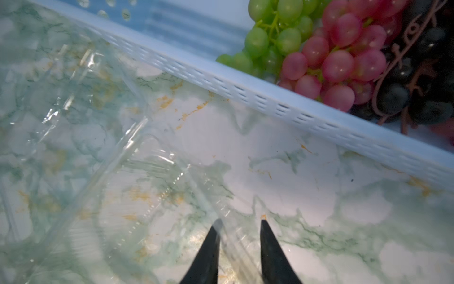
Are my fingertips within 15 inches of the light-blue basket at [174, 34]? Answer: yes
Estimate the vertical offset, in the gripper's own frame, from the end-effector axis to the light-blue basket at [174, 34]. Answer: up 4.2 inches
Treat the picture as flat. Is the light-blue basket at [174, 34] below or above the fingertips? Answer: above
